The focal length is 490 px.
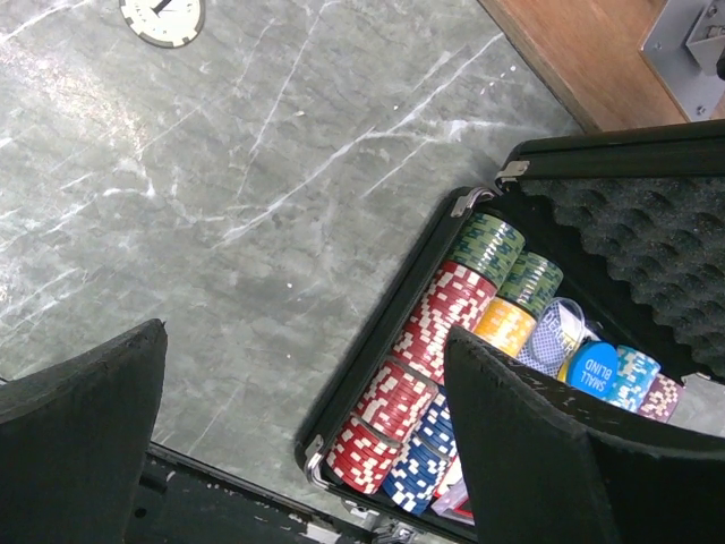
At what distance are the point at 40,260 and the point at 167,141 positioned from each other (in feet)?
0.282

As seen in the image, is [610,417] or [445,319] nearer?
[610,417]

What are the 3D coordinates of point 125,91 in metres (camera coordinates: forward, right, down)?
(0.231, -0.116, -0.089)

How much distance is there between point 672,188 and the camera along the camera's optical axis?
240 millimetres

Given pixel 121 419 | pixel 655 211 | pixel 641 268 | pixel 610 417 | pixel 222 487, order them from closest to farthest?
1. pixel 610 417
2. pixel 121 419
3. pixel 655 211
4. pixel 222 487
5. pixel 641 268

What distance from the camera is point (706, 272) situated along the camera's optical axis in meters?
0.295

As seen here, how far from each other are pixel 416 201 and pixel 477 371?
214mm

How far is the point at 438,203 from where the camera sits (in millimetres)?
329

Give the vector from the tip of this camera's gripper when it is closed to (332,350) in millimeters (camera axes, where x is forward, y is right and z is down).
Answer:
(164, -2, 32)

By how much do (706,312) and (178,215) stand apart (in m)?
0.341

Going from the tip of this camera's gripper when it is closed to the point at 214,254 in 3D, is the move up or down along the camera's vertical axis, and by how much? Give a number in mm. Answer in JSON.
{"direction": "up", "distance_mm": 28}

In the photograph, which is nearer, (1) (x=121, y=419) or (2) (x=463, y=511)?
(1) (x=121, y=419)

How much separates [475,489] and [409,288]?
188 millimetres

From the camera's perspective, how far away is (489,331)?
316 mm

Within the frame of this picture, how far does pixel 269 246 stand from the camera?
280 millimetres

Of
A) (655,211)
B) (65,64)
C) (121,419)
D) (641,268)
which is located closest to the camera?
(121,419)

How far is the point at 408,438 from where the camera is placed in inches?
12.27

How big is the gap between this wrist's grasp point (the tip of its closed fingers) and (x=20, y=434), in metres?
0.085

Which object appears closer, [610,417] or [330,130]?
[610,417]

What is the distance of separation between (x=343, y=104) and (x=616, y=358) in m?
0.276

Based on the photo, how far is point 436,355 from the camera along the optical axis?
0.955 feet

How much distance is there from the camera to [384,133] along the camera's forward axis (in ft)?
0.987

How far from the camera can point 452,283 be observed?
29.7 cm

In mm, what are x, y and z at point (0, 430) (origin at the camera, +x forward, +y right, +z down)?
(67, -53, 23)

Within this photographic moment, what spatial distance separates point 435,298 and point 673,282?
0.515 ft

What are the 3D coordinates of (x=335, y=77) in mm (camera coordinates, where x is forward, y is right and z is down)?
(280, -16, -111)

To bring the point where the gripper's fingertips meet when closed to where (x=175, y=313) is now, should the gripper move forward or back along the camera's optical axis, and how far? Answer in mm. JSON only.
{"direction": "forward", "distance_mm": 114}
